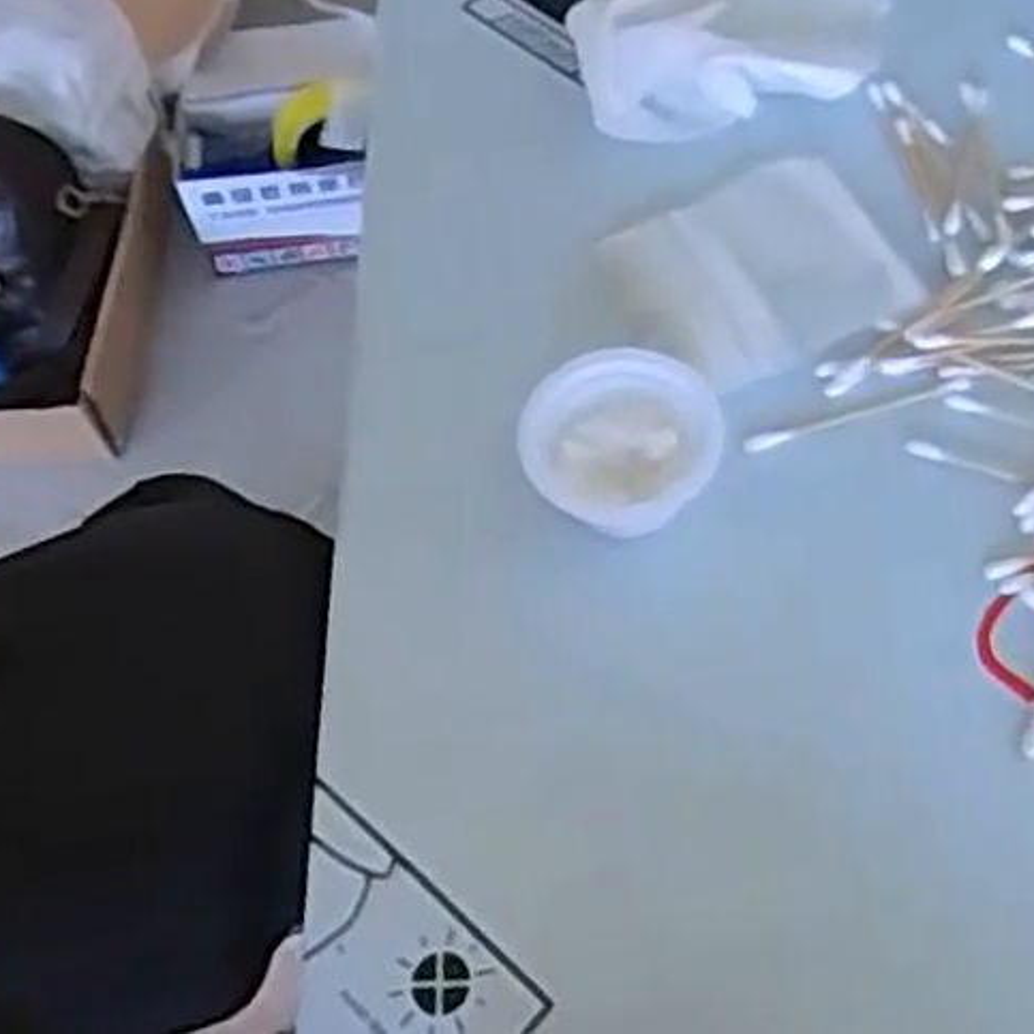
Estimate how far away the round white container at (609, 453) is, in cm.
40.4
